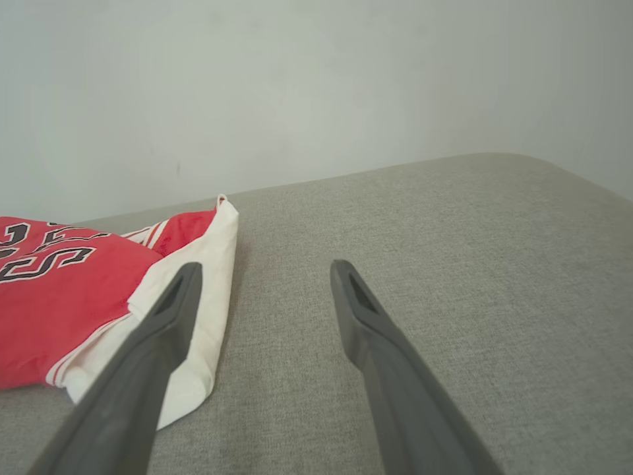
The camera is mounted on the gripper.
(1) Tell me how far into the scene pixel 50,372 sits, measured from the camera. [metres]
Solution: 0.147m
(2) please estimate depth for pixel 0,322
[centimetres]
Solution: 17.2cm
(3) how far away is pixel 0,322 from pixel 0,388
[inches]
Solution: 1.7in
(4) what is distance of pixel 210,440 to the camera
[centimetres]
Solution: 13.8cm
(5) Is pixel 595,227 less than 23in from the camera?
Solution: Yes
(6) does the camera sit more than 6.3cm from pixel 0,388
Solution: Yes
